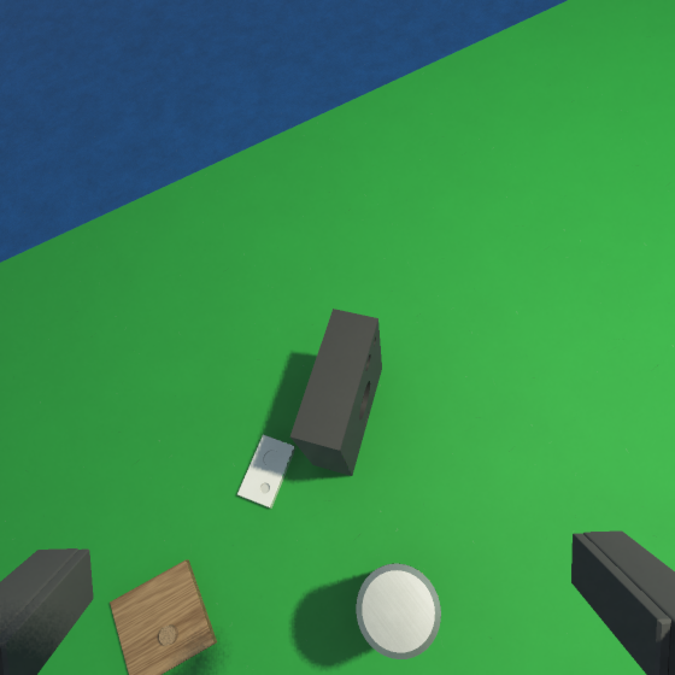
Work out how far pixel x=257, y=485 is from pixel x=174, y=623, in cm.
13.3 centimeters

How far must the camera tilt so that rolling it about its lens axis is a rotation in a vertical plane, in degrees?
64 deg

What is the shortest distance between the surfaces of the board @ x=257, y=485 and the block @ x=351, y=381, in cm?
2.1 centimeters

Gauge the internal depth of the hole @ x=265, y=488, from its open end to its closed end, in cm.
0.4 centimeters

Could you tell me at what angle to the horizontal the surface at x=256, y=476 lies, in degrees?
0 deg

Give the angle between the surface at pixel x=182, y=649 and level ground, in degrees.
0 deg

